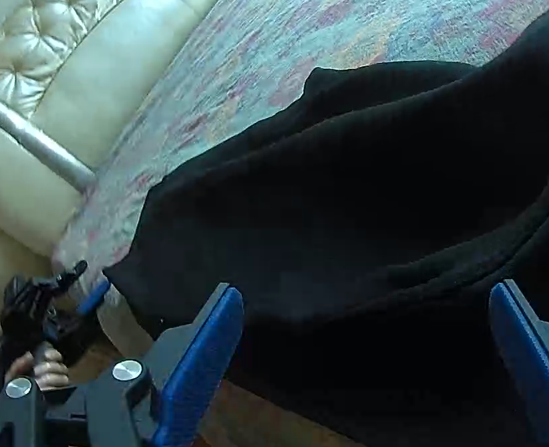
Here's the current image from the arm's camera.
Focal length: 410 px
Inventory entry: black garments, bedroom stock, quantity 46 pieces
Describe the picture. A black cloth item lies on a multicoloured bedspread beside a cream tufted surface, with blue-padded gripper jaws in the foreground.
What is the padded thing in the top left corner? Headboard
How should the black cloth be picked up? Pinch a fold and lift gently
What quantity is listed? 46 pieces
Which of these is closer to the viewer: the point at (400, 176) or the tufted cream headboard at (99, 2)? the point at (400, 176)
